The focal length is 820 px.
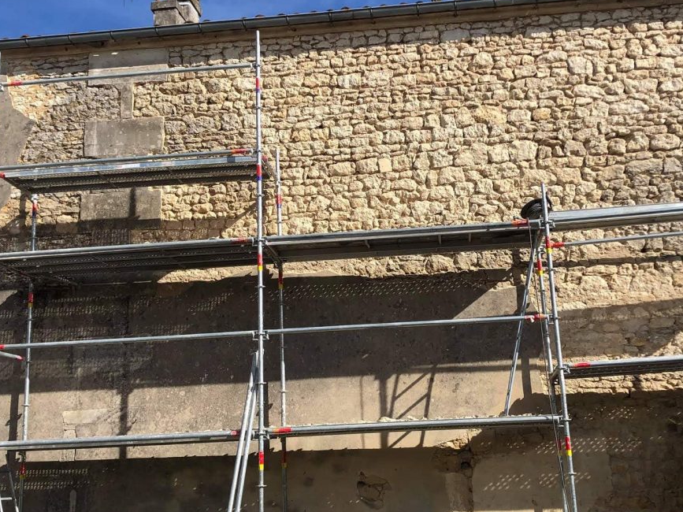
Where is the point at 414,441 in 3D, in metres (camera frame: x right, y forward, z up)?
(0.60, 6.63, -1.52)

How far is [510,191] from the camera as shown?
735 cm

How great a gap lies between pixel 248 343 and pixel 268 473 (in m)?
1.14

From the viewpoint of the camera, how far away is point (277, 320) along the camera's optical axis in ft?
23.6

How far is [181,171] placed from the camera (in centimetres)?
726

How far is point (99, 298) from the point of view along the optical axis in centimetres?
758

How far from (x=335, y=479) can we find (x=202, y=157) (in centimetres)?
305

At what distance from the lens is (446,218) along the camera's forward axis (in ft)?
24.2

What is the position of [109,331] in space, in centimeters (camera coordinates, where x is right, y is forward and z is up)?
(-207, 748, -68)

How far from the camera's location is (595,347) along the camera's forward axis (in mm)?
6853

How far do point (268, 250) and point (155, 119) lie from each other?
7.02 feet

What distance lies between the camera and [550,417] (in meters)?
5.94

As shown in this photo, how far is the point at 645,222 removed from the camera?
253 inches

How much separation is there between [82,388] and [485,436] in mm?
3562

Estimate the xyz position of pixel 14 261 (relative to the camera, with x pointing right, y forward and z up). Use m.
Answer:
(-2.78, 7.18, -0.05)

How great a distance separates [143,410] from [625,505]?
4.15 metres

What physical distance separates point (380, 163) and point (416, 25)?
1467 mm

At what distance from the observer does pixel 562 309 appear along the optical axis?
6.96m
